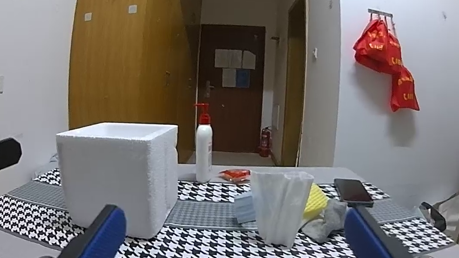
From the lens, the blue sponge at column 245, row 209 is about 0.447 m away.
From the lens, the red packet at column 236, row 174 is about 0.675 m away.
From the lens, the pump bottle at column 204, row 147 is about 0.649 m away.
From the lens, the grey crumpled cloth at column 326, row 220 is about 0.397 m away.
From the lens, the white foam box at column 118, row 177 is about 0.360 m away.
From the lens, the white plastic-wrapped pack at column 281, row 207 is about 0.377 m away.
